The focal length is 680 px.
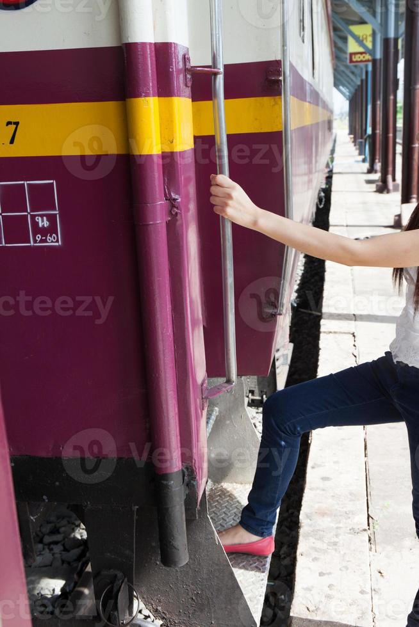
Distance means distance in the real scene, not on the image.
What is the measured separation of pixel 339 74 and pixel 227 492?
4701 cm

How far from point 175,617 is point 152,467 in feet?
2.17

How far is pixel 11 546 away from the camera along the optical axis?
1024mm

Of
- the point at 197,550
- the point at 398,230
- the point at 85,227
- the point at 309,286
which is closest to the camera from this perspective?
the point at 85,227

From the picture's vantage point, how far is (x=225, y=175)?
1.97m

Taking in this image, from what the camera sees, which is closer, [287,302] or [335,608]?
[335,608]

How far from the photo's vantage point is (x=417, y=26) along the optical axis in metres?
8.95

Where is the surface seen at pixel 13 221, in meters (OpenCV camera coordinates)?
(-0.56, -0.27, 1.95)

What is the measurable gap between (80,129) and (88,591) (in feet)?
5.88

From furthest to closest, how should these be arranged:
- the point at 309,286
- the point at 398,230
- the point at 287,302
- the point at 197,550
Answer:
the point at 398,230
the point at 309,286
the point at 287,302
the point at 197,550

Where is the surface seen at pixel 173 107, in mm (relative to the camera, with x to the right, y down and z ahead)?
(-98, -561, 1839)

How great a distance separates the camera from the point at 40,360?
81.5 inches

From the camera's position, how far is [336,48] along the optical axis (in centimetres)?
3447

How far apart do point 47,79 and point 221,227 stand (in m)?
0.64

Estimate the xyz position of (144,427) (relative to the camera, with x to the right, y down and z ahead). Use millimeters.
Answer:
(-199, 347, 2068)

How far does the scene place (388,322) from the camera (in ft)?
18.8

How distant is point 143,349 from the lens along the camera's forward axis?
1.99 m

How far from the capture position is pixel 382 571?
8.91ft

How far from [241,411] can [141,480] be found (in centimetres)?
117

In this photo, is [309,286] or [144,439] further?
[309,286]

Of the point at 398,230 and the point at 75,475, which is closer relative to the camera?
the point at 75,475

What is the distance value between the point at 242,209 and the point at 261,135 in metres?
0.35

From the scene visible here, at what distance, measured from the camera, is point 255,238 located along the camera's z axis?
7.70 ft
